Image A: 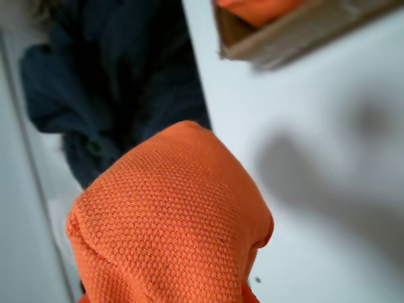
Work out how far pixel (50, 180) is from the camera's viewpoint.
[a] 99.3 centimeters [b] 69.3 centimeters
b

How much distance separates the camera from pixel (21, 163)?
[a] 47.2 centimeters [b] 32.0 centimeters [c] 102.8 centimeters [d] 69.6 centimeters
d

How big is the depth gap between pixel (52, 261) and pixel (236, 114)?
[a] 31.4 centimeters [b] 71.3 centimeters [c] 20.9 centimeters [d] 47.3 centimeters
d

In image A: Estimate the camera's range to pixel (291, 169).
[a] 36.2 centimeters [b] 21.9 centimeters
b

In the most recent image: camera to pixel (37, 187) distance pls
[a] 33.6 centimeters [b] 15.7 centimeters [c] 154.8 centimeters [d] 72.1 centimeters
d

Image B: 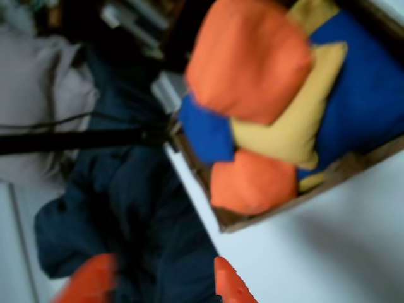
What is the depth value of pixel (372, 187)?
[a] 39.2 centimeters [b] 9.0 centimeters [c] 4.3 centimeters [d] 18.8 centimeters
d

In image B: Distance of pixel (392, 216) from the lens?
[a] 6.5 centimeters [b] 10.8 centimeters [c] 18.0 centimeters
c

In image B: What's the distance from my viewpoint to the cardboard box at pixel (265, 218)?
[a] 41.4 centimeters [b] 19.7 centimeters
b

